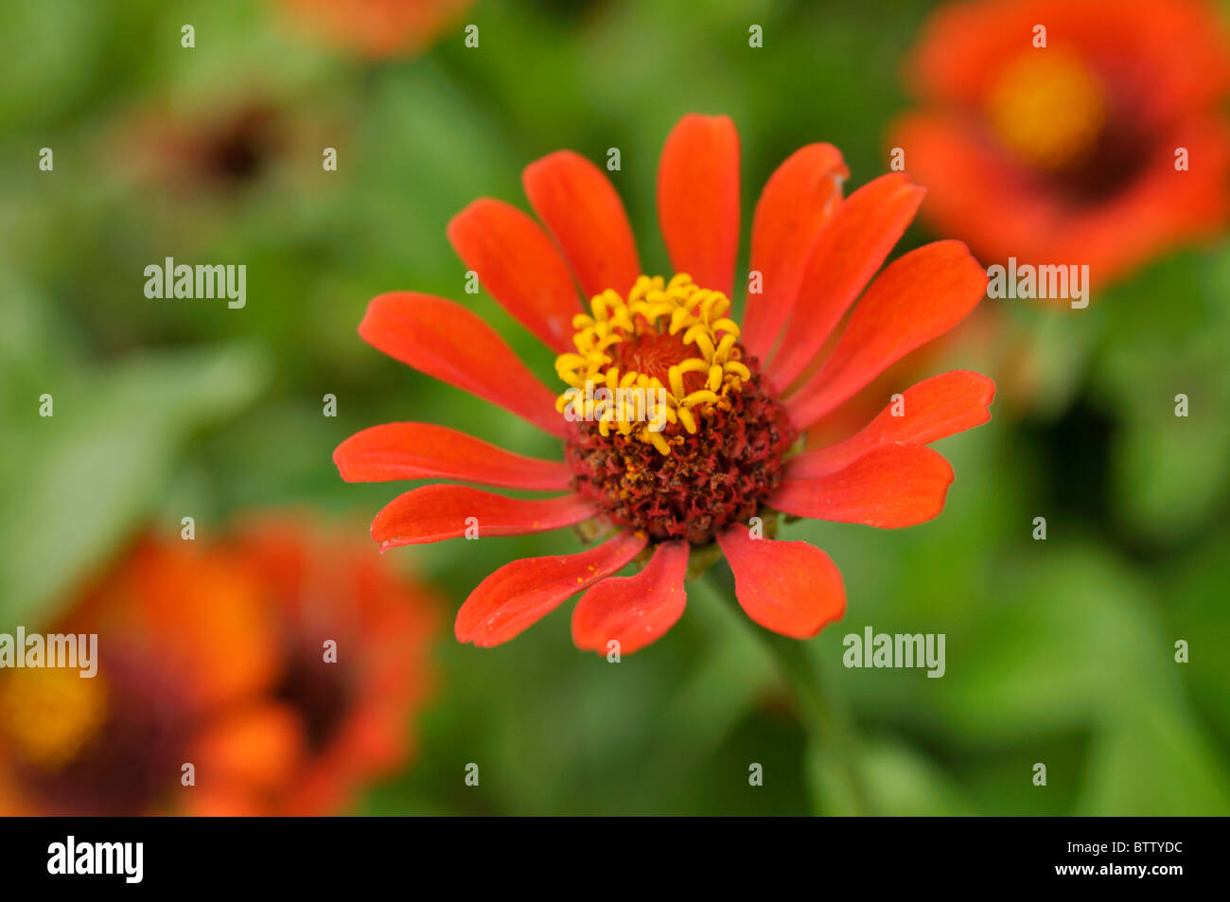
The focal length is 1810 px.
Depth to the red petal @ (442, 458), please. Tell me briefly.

Maybe 0.154 m.

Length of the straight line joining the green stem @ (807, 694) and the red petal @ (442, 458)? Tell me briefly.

Roughly 0.037 m.

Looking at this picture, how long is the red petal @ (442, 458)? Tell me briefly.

About 0.020 m.

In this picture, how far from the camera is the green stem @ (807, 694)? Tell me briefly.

0.154 m or so.

